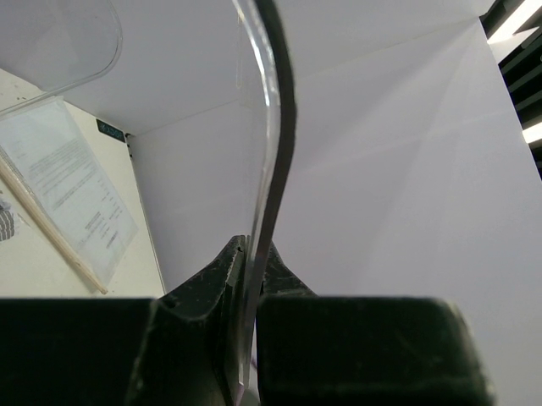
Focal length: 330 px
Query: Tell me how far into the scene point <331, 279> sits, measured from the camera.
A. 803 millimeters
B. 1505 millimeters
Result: A
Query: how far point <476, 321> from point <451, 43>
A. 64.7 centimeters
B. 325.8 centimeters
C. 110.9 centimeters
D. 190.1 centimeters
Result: A
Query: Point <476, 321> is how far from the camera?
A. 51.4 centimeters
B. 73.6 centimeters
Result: B
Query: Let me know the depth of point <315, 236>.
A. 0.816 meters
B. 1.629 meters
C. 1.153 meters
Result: A
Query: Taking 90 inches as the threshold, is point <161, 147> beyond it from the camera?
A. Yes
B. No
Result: B
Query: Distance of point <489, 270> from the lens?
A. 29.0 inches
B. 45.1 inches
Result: A
